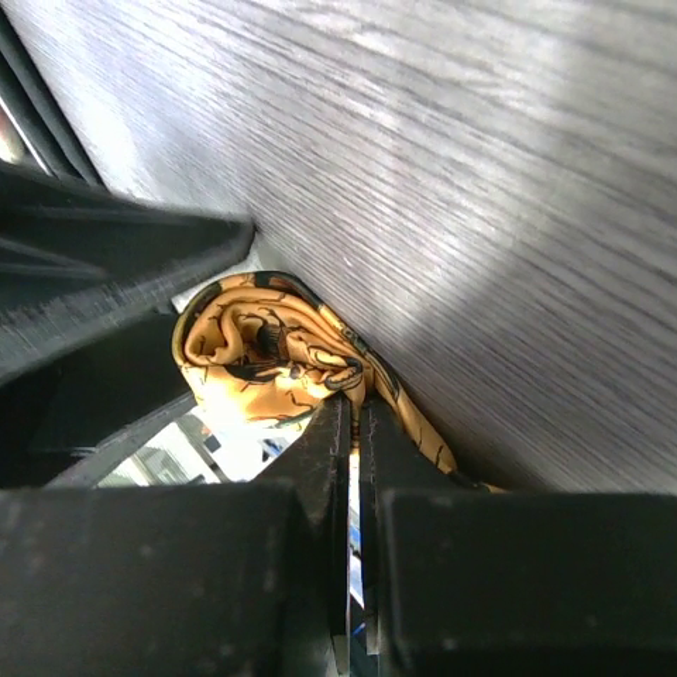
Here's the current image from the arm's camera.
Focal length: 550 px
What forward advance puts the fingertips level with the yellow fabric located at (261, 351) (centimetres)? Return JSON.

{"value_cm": 1.3}

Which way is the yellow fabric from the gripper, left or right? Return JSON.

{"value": "left"}

